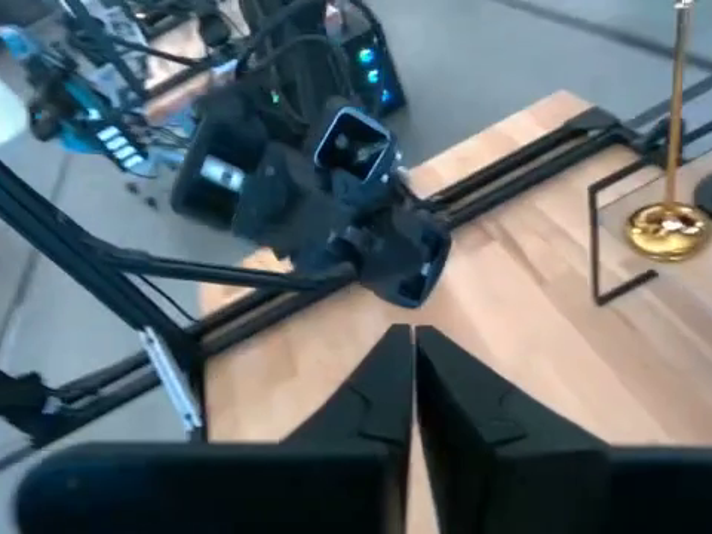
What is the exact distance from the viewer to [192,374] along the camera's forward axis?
73.5 centimetres

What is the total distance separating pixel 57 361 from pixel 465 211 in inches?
93.62

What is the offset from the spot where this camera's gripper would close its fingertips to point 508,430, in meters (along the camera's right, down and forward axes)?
(0.005, 0.003, -0.048)

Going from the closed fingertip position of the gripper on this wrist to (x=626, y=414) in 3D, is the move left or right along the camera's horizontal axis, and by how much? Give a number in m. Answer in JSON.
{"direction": "right", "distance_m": 0.251}

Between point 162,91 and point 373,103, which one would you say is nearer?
point 162,91

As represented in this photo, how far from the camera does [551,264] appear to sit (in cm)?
61.2

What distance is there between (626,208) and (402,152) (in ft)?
6.737

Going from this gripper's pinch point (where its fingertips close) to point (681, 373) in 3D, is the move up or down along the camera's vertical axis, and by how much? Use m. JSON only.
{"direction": "down", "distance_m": 0.088}

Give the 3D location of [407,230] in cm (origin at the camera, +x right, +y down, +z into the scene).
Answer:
(3.4, -2.4, 31.3)

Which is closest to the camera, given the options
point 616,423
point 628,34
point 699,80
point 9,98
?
point 616,423

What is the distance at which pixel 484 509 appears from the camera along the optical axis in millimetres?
60

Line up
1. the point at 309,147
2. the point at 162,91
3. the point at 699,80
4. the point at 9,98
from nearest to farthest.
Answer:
1. the point at 309,147
2. the point at 162,91
3. the point at 699,80
4. the point at 9,98

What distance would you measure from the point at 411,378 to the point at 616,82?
2.542 meters

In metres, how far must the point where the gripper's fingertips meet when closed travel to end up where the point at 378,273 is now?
0.206

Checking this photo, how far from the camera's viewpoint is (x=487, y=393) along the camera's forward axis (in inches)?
2.80

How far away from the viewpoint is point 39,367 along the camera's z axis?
239.2 cm

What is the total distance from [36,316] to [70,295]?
22.0 centimetres

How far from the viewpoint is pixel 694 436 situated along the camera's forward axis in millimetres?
425

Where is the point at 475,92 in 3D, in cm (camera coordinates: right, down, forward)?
(64.2, -93.5, 254.2)

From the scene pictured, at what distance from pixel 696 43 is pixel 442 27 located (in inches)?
64.34

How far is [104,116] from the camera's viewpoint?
5.955ft

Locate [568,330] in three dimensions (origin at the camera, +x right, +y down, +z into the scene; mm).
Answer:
(245, 72, 543)

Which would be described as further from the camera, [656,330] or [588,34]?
[588,34]

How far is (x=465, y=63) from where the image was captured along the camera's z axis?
2810 mm

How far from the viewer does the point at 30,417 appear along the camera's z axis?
2.359 ft

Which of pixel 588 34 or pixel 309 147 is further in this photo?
pixel 588 34

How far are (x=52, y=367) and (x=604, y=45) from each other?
3.171 meters
